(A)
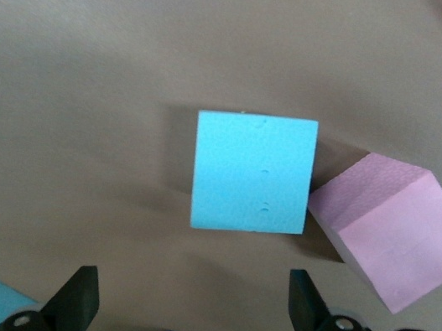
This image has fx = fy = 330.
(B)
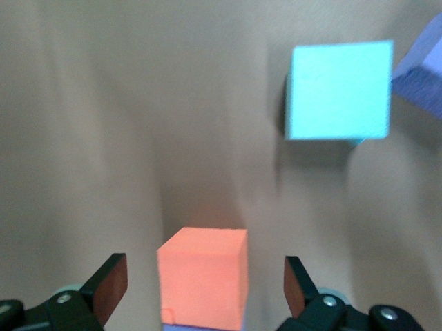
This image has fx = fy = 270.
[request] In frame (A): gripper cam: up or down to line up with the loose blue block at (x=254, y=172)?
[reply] Go up.
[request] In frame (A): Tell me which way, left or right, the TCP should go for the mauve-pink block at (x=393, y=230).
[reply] Pretty sure it's right.
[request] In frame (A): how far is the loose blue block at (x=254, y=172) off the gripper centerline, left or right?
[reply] 3.0 centimeters to the right, more or less.
